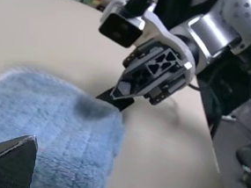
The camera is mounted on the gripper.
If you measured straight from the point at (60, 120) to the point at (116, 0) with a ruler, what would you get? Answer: 15.8 centimetres
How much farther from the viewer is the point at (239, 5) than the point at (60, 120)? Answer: 13.2 centimetres
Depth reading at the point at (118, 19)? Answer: 35.8 centimetres
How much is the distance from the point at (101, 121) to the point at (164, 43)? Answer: 11.7 centimetres
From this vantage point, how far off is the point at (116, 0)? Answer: 36.6 centimetres
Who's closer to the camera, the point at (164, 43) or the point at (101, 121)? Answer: the point at (101, 121)
